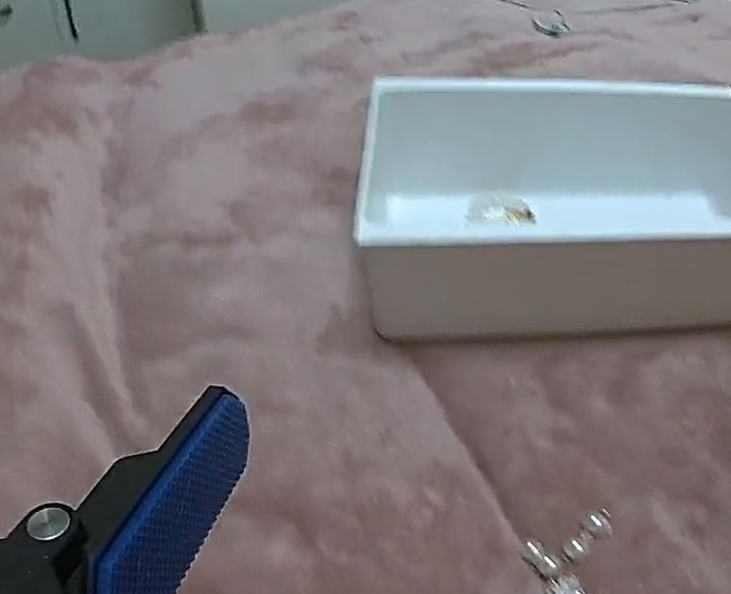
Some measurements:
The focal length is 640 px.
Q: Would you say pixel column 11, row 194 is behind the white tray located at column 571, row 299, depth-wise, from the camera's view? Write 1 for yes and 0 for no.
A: 1
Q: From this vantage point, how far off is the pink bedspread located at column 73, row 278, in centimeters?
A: Roughly 42.5 centimeters.
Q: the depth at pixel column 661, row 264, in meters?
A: Roughly 0.340 meters.
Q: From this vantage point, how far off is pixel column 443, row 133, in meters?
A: Roughly 0.471 meters.
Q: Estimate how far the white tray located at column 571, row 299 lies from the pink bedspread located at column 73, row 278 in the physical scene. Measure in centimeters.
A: Roughly 34.0 centimeters.
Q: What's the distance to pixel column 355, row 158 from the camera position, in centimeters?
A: Roughly 55.0 centimeters.
